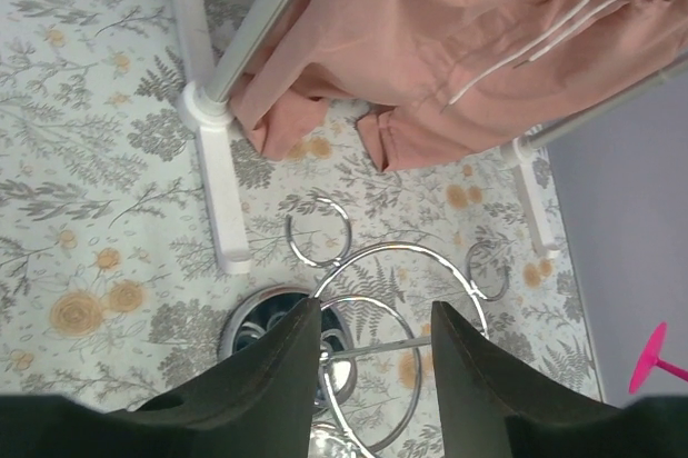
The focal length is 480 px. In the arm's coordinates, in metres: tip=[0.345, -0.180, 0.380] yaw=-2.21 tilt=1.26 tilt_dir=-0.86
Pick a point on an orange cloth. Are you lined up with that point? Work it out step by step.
Orange cloth: pixel (384, 41)
Where the gripper would land if it went straight down: (162, 373)
Offset right in the picture: about 0.105 m
Offset up in the picture: about 0.271 m
Picture right, in the arm's axes = (cos(yaw), sin(yaw)) = (cos(-2.21), sin(-2.21)) = (-0.597, -0.803)
Picture up, in the arm's axes = (-sin(yaw), cos(yaw)) = (0.803, -0.597)
Move = offset right * picture right + offset up * picture up = 0.105 * (-0.597, -0.803) + 0.271 * (0.803, -0.597) = (0.155, -0.246) m
Goal = tip + move = (0.345, -0.180) + (0.155, -0.246) = (0.500, -0.426) m
Distance to move = sqrt(0.155^2 + (-0.246)^2) = 0.291 m
Lined up (within 0.02 m)? 0.291 >= 0.02, so no
